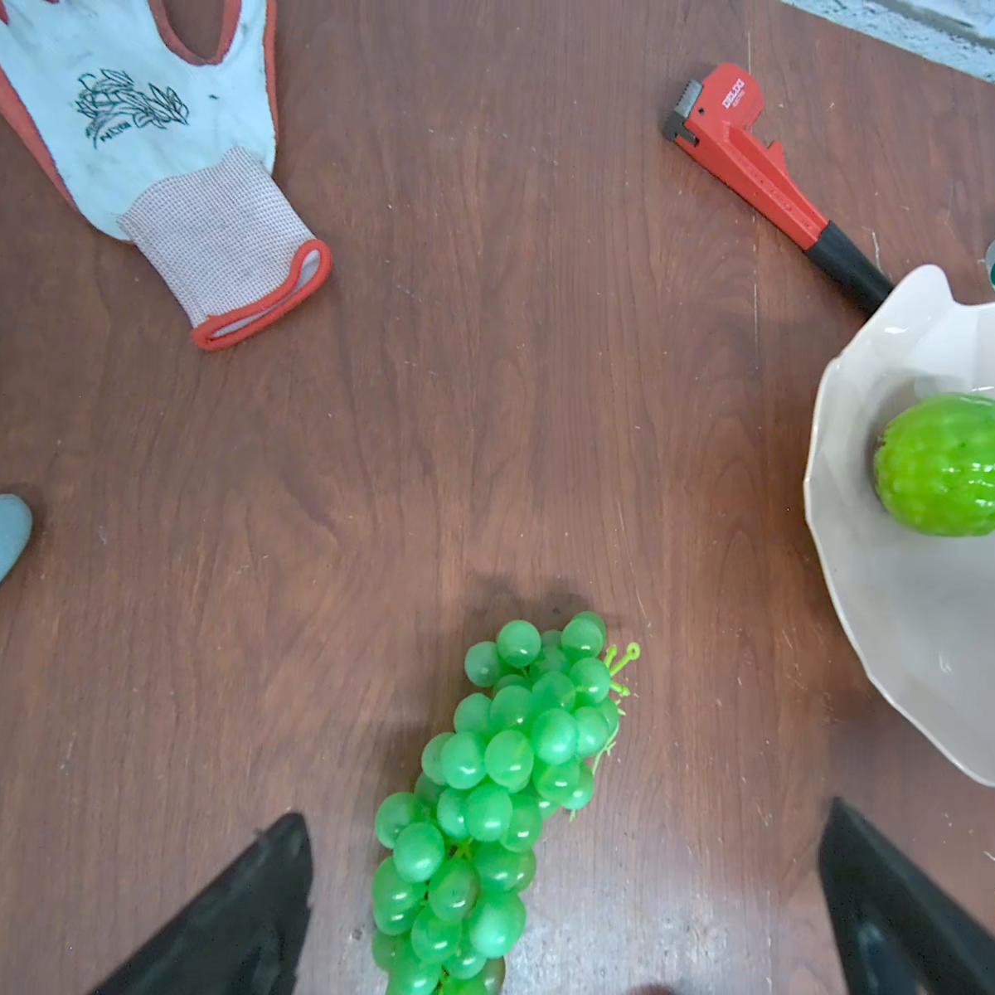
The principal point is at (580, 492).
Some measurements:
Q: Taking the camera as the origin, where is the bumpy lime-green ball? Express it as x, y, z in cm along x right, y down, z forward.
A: (19.8, -2.9, 28.2)
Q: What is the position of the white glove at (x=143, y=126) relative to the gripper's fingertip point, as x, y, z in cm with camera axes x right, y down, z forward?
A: (-19.0, -21.4, 15.6)
